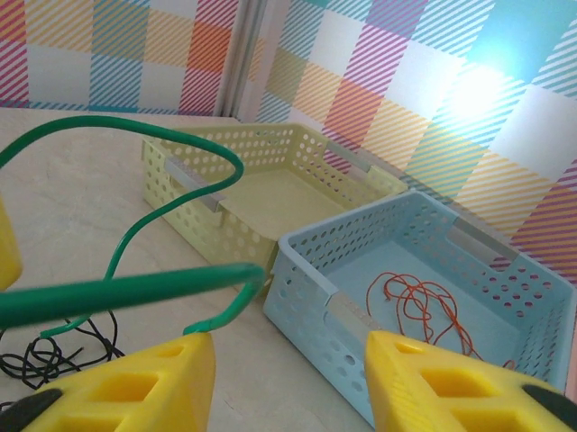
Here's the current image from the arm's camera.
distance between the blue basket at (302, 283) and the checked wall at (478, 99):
0.373 meters
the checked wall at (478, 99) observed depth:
0.463 meters
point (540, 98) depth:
0.417 meters
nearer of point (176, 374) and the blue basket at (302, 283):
point (176, 374)
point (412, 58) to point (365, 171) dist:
0.179 meters
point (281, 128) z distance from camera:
0.539 meters
